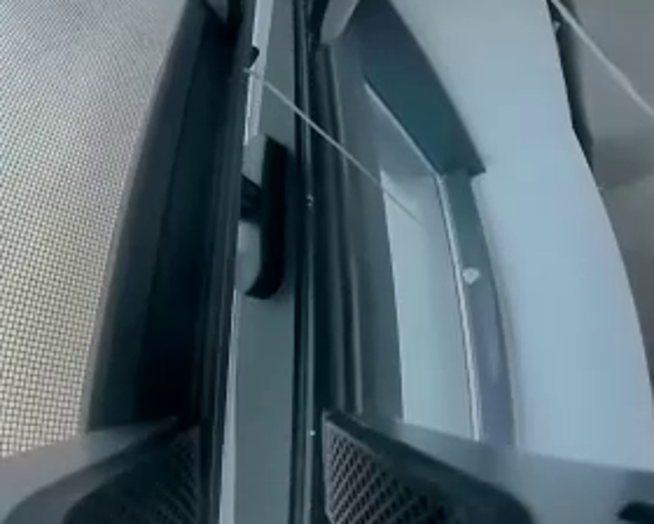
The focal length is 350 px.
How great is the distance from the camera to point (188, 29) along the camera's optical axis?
5.77 inches

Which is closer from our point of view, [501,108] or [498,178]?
[501,108]

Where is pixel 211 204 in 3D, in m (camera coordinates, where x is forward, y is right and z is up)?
(0.133, -0.045, 0.023)

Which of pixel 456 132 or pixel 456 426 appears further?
pixel 456 132

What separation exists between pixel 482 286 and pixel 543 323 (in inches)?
6.28

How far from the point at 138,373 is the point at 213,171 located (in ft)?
0.276

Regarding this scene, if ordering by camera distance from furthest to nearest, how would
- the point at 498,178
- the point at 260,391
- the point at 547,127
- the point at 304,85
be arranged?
1. the point at 498,178
2. the point at 547,127
3. the point at 304,85
4. the point at 260,391

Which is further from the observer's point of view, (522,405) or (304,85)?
(522,405)

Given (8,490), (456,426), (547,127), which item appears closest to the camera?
(8,490)

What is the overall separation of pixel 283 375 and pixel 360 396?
4.3 centimetres

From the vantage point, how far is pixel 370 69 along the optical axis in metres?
0.619

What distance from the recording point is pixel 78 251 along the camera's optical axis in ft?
0.492

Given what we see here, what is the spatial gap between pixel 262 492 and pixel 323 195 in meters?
0.182

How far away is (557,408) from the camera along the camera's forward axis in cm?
67.3

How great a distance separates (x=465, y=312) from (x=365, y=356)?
678 millimetres

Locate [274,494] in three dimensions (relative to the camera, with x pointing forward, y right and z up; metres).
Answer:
(0.164, -0.023, -0.122)

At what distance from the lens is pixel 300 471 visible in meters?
0.165

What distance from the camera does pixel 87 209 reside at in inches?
6.22

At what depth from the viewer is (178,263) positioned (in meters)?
0.119

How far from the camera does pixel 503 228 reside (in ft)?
2.836

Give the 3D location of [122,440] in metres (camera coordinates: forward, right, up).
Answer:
(0.077, -0.052, -0.048)

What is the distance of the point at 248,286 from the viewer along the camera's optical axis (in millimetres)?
203

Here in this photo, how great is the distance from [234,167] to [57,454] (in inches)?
4.70
